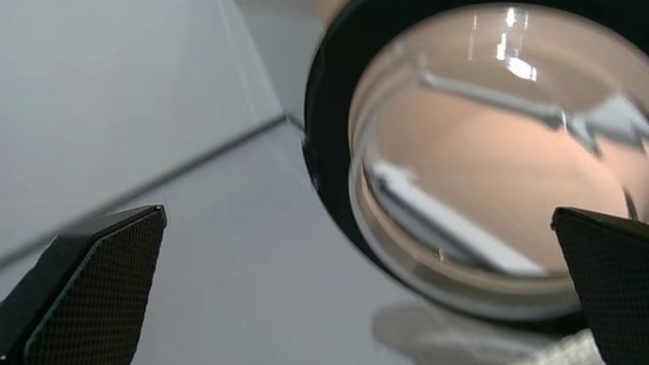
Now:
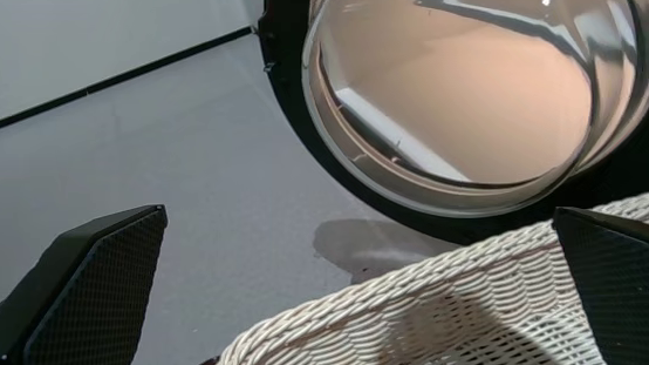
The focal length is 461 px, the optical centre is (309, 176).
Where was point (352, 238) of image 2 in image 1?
[410, 323]
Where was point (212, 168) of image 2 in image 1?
[264, 260]
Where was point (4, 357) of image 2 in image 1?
on the gripper
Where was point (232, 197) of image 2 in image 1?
[286, 289]
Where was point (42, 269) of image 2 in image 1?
on the gripper
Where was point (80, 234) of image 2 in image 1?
on the gripper
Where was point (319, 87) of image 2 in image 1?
[365, 200]
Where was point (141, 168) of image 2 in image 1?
[195, 265]
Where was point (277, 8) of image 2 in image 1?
[318, 132]
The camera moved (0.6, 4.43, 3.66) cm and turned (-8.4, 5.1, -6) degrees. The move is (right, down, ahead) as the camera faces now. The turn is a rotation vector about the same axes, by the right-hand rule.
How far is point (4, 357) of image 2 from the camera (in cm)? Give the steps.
Same point in image 1: it moves with the camera, so can't triangulate
Estimated depth ≈ 5.9 cm
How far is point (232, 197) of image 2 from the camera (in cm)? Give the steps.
Same point in image 1: (286, 289)
Lens distortion: small
Corrected for the turn = (286, 289) rotated by (8.4, -5.1, 6) degrees = (238, 215)
Shift in y = 215 - 197 = 18 px
Pixels from centre = 215 - 176 = 39 px
Depth = (focal length · move down - pixels from centre · move ahead) / shift = (461 · 4.43 - 39 · 3.66) / 18 = (2042.23 - 142.74) / 18 = 1899.49 / 18 = 105.5 cm
